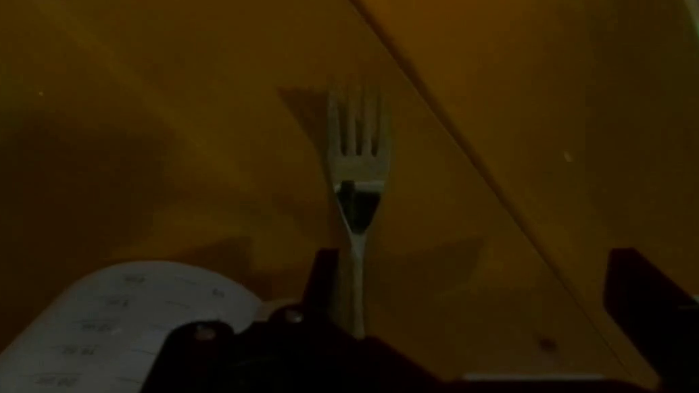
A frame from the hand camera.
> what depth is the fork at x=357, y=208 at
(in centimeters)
18.8
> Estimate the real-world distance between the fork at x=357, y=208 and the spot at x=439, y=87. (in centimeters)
5.4
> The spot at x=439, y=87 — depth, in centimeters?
16.9
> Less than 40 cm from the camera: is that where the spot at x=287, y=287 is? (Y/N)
Y
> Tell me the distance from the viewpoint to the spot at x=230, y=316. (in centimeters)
19.0
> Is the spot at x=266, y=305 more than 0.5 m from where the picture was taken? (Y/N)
N
